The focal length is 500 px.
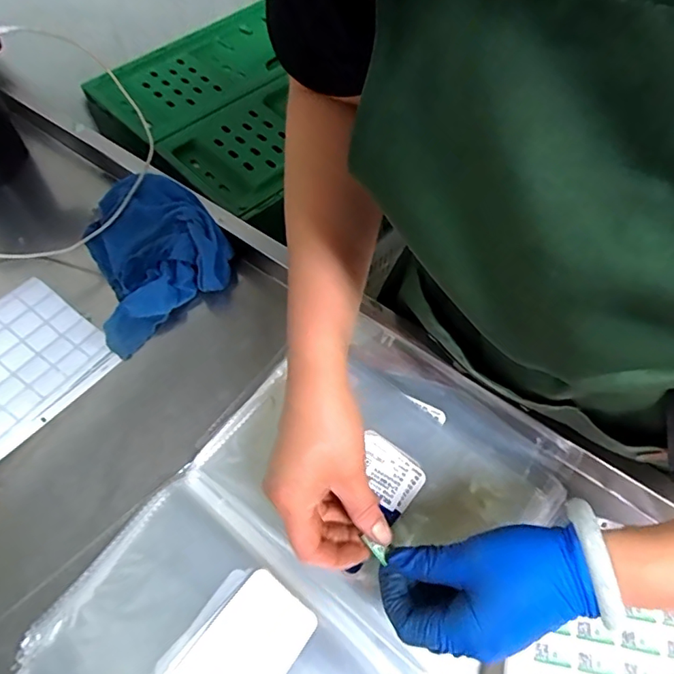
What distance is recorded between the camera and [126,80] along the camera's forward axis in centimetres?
73.6

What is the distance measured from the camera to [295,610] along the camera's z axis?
1.248ft

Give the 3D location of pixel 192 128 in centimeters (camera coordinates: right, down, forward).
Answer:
(-19.7, -28.4, 68.6)

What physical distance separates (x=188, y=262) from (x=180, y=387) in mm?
133

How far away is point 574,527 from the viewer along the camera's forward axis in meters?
0.29

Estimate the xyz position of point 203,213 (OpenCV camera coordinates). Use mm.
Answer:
(-138, -128, 523)

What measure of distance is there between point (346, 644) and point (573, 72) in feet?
1.26

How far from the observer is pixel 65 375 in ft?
1.59

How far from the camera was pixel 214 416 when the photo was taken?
47.6cm

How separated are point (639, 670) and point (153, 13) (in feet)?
3.62

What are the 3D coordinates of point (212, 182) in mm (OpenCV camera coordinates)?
(-161, -199, 649)

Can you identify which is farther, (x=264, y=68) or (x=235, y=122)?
(x=264, y=68)

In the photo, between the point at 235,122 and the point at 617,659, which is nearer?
the point at 617,659

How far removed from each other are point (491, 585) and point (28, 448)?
401mm

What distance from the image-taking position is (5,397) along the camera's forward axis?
46.2 centimetres

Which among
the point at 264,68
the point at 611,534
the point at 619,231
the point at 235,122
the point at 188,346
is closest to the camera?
the point at 619,231

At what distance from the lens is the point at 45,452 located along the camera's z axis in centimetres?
45.2

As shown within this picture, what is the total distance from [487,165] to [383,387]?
300 mm

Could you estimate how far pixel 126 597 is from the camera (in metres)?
0.39

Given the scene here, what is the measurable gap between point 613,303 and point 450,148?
0.09 m

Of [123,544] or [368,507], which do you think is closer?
[368,507]

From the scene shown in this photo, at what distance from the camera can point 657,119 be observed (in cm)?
16.0

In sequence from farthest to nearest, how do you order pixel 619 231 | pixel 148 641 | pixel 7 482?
pixel 7 482 > pixel 148 641 > pixel 619 231
